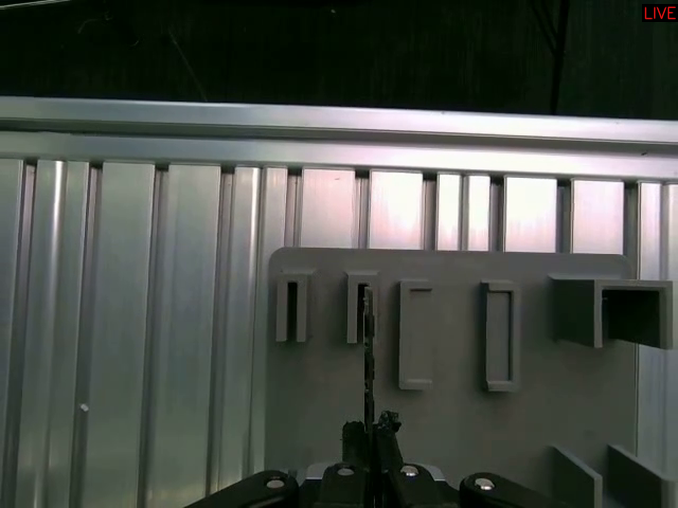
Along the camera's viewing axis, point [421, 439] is 233 mm out.
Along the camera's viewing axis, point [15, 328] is 240 mm out.
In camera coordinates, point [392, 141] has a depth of 245 mm.
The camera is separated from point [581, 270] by 238 mm.
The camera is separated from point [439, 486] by 119 mm.
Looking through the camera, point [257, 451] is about 239 mm away.
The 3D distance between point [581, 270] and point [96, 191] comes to 285 mm.
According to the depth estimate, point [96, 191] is 247 mm from the camera.
